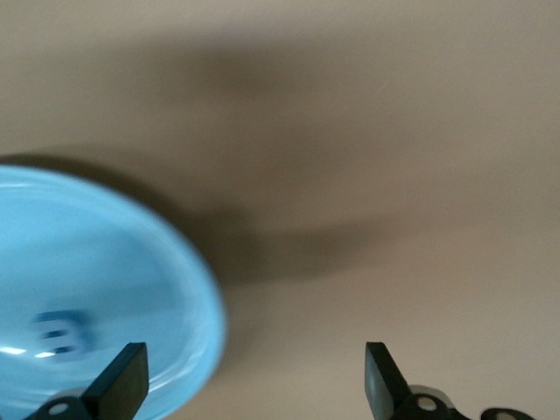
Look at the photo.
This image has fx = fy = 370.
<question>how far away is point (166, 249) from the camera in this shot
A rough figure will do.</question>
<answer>Approximately 20cm</answer>
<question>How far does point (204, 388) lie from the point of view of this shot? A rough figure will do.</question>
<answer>Approximately 27cm</answer>
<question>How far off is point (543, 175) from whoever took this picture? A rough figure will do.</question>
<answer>Approximately 23cm</answer>
